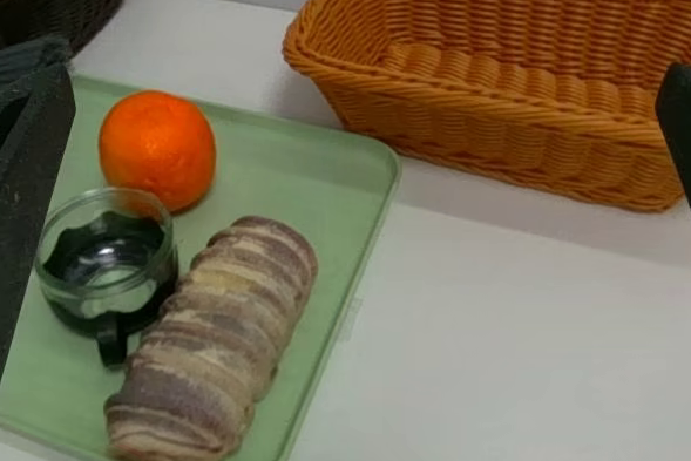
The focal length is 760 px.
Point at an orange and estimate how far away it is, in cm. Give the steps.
Location: (157, 149)
Edges: (103, 121), (213, 171)
Size in the image = √((213 - 103)² + (171 - 121)²) = 121 px
True size ≈ 7.3 cm
Depth = focal length · true size / size in the image = 760 · 7.3 / 121 = 45.9 cm
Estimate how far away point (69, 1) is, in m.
0.599
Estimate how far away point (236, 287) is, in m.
0.390
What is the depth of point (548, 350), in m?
0.401
